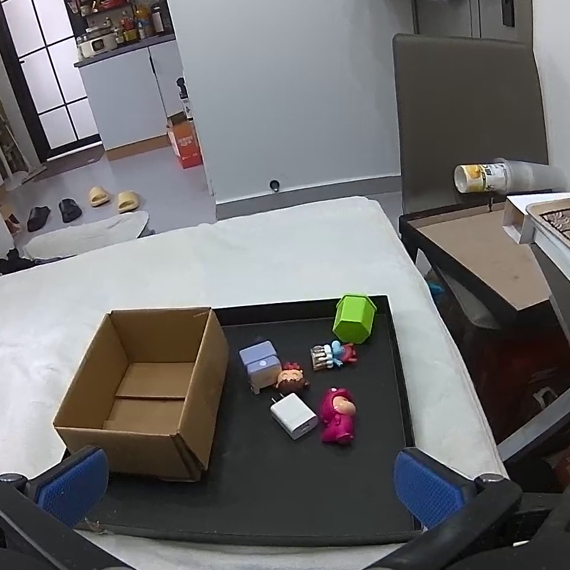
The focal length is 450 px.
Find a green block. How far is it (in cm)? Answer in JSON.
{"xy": [355, 311], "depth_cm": 53.7}
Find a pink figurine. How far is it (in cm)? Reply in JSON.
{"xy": [338, 411], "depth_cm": 45.7}
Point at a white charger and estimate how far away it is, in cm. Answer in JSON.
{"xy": [291, 413], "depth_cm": 47.7}
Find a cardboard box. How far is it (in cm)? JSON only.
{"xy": [141, 397], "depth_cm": 54.0}
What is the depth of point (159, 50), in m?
2.126
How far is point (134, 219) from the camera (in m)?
1.850
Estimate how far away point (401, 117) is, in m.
0.763
